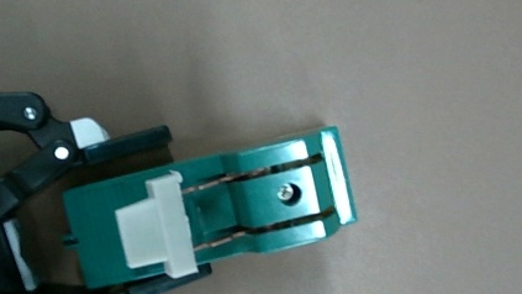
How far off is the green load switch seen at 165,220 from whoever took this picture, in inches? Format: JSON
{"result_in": 7.0}

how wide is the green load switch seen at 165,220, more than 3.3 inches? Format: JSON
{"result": false}

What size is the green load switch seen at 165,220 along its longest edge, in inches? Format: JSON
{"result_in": 4.7}

